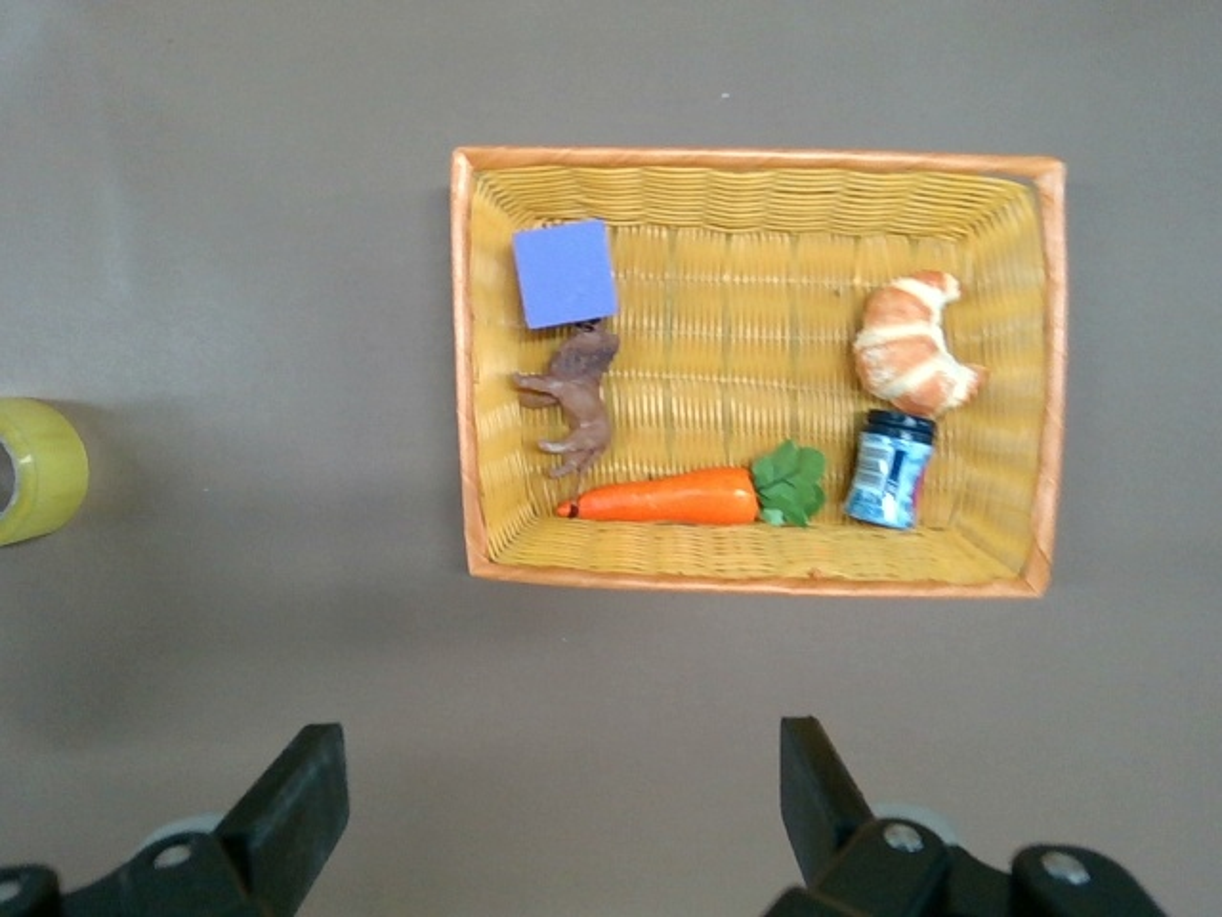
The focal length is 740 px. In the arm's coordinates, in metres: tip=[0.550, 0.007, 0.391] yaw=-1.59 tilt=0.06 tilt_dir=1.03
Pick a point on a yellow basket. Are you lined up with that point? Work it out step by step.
Yellow basket: pixel (749, 253)
Going straight down, the gripper lands at: (622, 500)
Error right in the picture ≈ 0.094 m
Error up in the picture ≈ 0.175 m
Picture right, in the arm's axes = (cos(yaw), sin(yaw)) = (cos(-1.59), sin(-1.59)) = (-0.019, -1.000)
Picture up, in the arm's axes = (-sin(yaw), cos(yaw)) = (1.000, -0.019)
Move = error right * picture right + error up * picture up = 0.094 * (-0.019, -1.000) + 0.175 * (1.000, -0.019) = (0.173, -0.097) m
Target = tip + move = (0.550, 0.007) + (0.173, -0.097) = (0.723, -0.090) m
Length of the move = sqrt(0.173^2 + (-0.097)^2) = 0.198 m
Lined up (within 0.02 m)? 0.198 >= 0.02, so no
